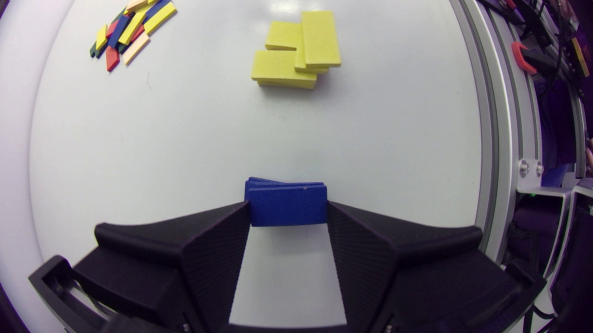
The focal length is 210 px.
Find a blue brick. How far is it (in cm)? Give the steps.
Pixel: (286, 205)
Endpoints: (287, 186), (288, 225)
Apparent size = sqrt((288 - 287)^2 + (225 - 186)^2) = 39 px
Real size: about 2.7 cm
Depth = focal length * real size / apparent size = 210 * 2.7 / 39 = 14.5 cm
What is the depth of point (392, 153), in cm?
13.9
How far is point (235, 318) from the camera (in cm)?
14.2
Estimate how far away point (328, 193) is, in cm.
14.2
